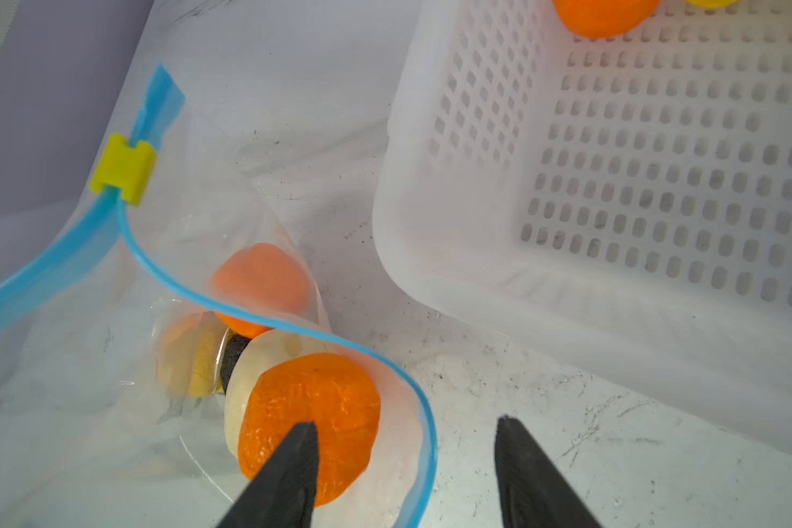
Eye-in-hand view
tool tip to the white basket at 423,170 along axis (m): 0.099
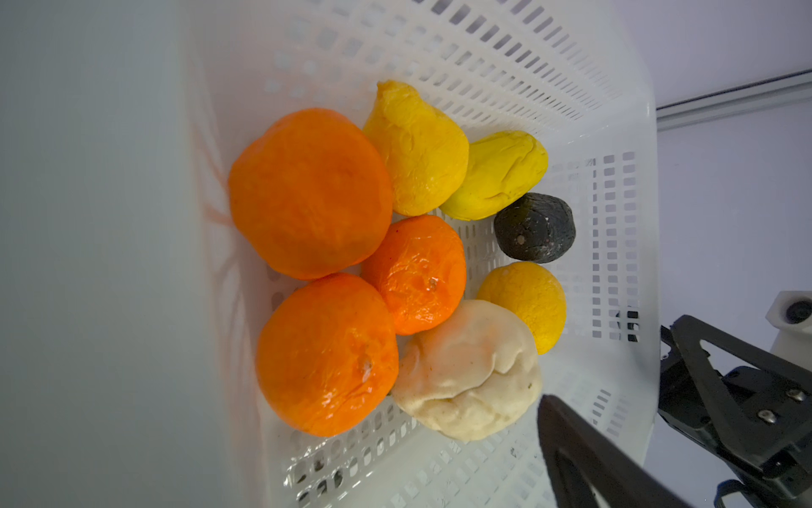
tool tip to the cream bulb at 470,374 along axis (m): 0.046
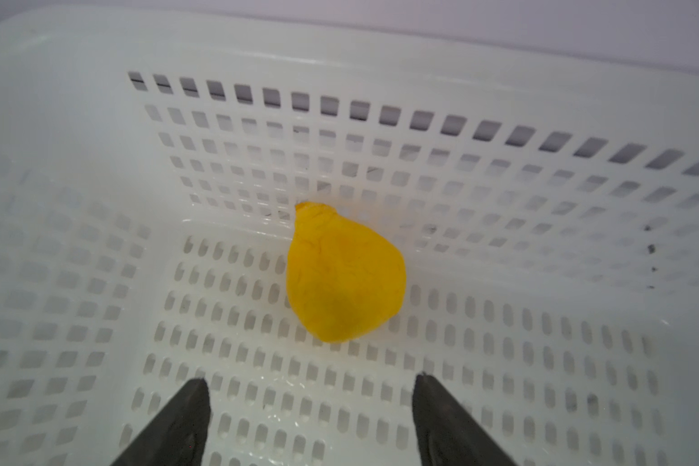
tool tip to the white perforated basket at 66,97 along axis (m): 0.063
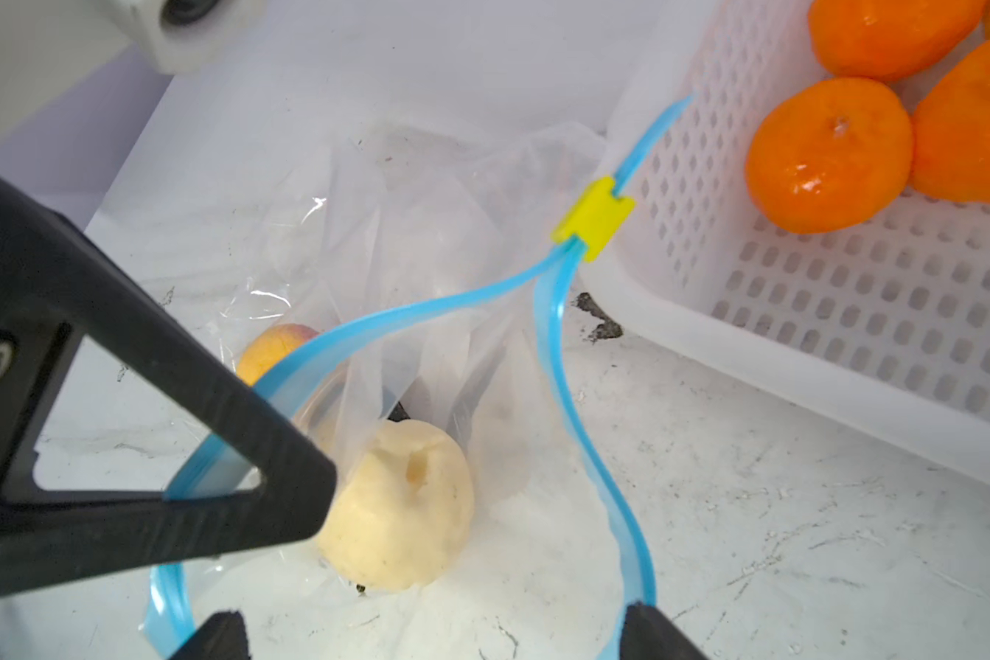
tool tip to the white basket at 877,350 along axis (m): 0.129
